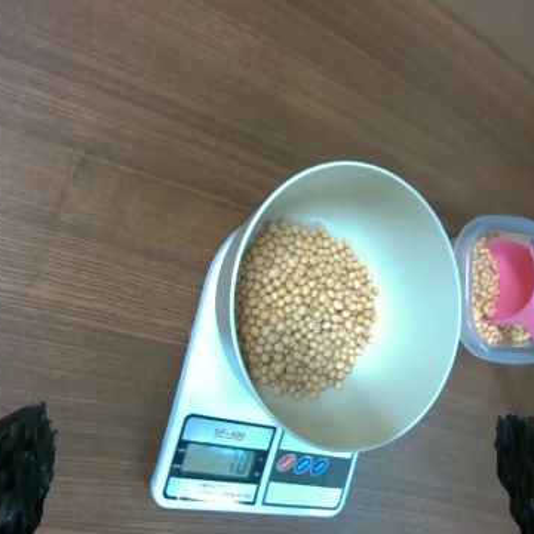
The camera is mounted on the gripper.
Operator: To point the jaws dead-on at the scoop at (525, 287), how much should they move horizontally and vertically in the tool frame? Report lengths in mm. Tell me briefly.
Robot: Move 194 mm right and 113 mm down.
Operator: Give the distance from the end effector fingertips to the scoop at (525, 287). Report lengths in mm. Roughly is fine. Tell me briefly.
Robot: The fingertips are 353 mm from the scoop at (525, 287).
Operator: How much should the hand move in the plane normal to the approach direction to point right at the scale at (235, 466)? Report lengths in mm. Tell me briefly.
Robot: Shift 35 mm left and 192 mm down.
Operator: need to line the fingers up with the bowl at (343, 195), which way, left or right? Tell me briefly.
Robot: It's right for the bowl at (343, 195).
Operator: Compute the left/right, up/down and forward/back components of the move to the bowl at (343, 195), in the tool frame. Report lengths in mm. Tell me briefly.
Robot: Go 37 mm right, 23 mm down and 233 mm forward.
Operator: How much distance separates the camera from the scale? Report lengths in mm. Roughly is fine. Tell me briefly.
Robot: 325 mm from the camera.
